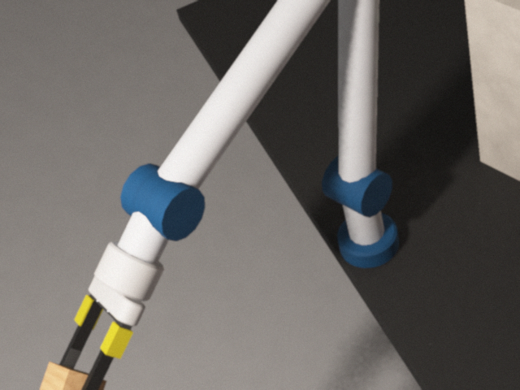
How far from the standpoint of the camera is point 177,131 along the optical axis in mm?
2981

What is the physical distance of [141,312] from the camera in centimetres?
135.2

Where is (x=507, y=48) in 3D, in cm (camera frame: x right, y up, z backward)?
(34.7, 20.6, -161.5)

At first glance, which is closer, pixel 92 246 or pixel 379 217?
pixel 379 217

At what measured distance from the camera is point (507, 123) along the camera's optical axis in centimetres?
172.8

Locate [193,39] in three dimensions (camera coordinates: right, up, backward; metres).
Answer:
(-0.129, 0.303, -2.244)

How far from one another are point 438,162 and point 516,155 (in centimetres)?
14.4

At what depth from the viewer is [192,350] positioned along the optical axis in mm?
2485

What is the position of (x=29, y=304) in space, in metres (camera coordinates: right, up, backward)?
(-0.535, -0.254, -2.674)

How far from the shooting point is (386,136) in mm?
1929

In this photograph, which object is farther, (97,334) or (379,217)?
(97,334)

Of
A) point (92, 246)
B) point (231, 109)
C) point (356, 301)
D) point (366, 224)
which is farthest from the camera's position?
point (92, 246)

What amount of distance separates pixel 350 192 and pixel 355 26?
0.858 ft

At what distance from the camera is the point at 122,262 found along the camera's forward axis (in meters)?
1.354

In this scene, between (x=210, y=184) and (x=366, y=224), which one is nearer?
(x=366, y=224)

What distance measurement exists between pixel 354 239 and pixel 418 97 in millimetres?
363

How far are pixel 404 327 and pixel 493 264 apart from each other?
0.168 m

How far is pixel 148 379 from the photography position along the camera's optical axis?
245.6 centimetres

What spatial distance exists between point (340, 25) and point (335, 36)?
63.4 cm

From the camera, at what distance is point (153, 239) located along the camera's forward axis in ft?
4.472

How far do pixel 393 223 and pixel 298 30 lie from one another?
18.05 inches

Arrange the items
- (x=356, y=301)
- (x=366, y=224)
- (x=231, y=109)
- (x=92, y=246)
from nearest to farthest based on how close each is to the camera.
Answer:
(x=231, y=109)
(x=366, y=224)
(x=356, y=301)
(x=92, y=246)

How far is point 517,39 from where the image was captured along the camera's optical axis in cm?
158.6
